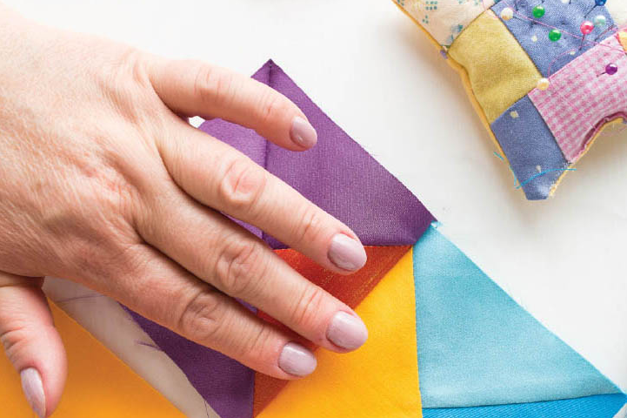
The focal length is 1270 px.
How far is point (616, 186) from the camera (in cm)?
43.8
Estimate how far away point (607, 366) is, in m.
0.431
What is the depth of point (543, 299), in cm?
43.3
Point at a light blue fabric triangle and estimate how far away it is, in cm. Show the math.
Position in the image: (485, 339)
Endpoints: (414, 281), (619, 393)
Size in the image = √((619 − 414)² + (393 − 281)²) = 234 px
Physical size ≈ 7.9 cm
Depth = focal length × physical size / size in the image = 1270 × 7.9 / 234 = 42.9 cm
